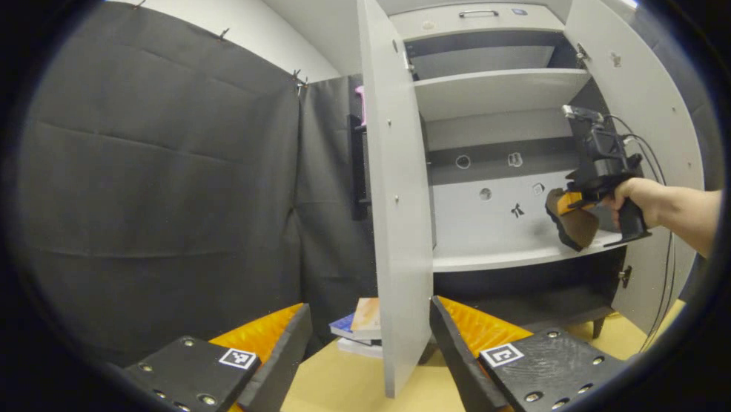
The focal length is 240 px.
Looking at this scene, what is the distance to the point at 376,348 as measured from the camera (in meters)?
0.680

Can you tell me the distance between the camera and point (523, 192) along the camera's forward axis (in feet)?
1.986

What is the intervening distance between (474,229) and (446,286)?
215mm

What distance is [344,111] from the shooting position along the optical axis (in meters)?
1.166

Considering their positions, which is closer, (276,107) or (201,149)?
(201,149)

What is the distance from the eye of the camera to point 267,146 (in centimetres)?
107.4

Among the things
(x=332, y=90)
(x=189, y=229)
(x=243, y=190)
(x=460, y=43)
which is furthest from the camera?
(x=332, y=90)

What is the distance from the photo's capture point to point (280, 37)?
138.1 cm

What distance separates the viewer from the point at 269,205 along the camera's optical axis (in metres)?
1.057

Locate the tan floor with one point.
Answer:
(347, 390)

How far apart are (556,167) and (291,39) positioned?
214.9 centimetres

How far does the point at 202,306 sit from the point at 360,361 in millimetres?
639

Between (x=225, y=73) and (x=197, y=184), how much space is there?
62.7 cm

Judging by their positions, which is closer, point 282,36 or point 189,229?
point 189,229

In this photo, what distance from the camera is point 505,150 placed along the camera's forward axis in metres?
0.627

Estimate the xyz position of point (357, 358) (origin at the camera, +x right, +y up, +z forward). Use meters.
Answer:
(-0.027, -0.620, 0.686)

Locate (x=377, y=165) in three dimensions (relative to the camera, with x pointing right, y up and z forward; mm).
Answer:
(14, 52, 267)

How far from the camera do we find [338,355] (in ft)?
2.323
